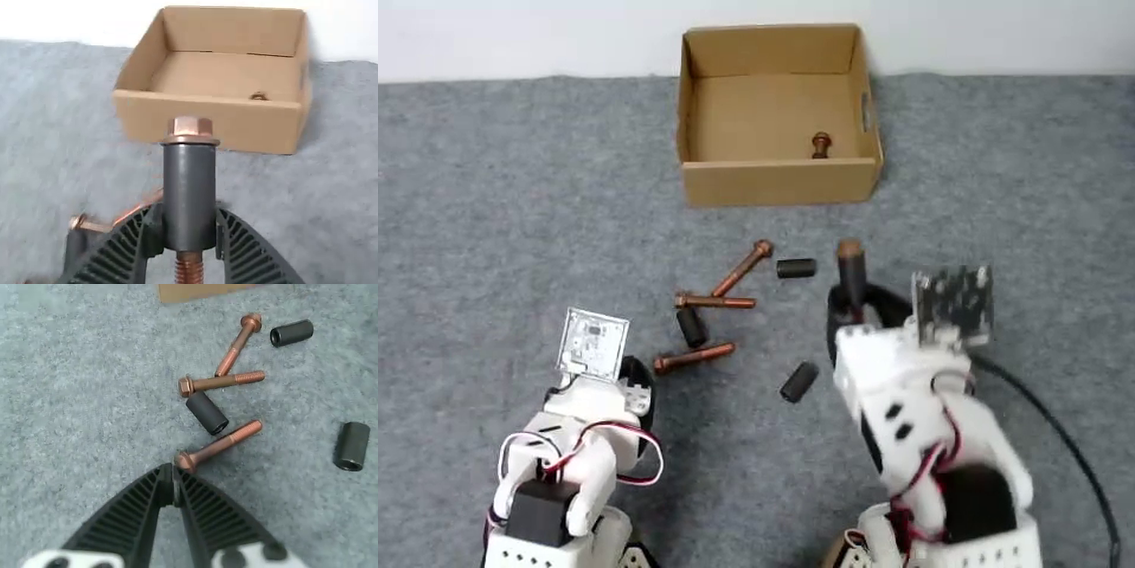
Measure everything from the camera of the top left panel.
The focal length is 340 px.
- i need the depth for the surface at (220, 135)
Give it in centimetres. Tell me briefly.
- In camera coordinates, the surface at (220, 135) has a depth of 35.1 centimetres.
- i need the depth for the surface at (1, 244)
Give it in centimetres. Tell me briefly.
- In camera coordinates, the surface at (1, 244) has a depth of 31.6 centimetres.
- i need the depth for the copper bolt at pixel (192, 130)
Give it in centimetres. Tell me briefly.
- In camera coordinates, the copper bolt at pixel (192, 130) has a depth of 12.3 centimetres.
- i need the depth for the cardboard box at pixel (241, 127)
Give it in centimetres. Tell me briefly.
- In camera coordinates, the cardboard box at pixel (241, 127) has a depth of 33.4 centimetres.
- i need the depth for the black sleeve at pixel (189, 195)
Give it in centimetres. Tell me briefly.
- In camera coordinates, the black sleeve at pixel (189, 195) has a depth of 12.0 centimetres.
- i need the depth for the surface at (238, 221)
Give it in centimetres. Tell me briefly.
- In camera coordinates, the surface at (238, 221) has a depth of 11.7 centimetres.
